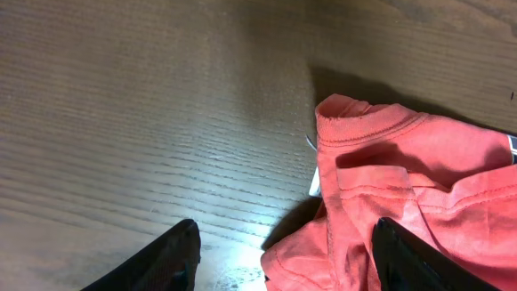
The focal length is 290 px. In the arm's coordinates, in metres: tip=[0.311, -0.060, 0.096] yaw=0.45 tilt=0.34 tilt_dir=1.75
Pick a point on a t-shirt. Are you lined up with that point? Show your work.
T-shirt: at (467, 183)
Going straight down, the gripper lands at: (271, 160)
Gap right in the image ~ 0.131 m
Gap up in the image ~ -0.012 m
Image right, in the arm's axes = (cos(yaw), sin(yaw)) = (cos(0.45), sin(0.45)) = (0.900, 0.435)
Image up, in the arm's axes = (-sin(yaw), cos(yaw)) = (-0.435, 0.900)
Move = gap right * image right + gap up * image up = 0.131 * (0.900, 0.435) + (-0.012) * (-0.435, 0.900) = (0.123, 0.046) m
Target = tip + move = (0.311, -0.060) + (0.123, 0.046) = (0.434, -0.014) m
Length of the move = sqrt(0.123**2 + 0.046**2) = 0.131 m
Lined up (within 0.02 m)? 0.131 >= 0.02, so no
